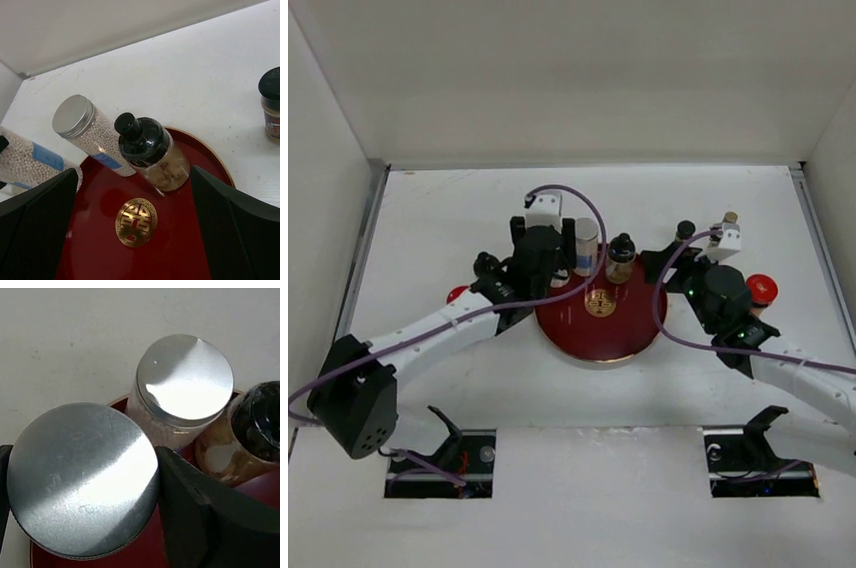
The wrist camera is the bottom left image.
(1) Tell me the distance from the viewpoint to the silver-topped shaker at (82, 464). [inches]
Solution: 5.1 in
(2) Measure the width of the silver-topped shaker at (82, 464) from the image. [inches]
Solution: 2.2 in
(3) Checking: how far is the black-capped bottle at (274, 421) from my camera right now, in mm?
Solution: 239 mm
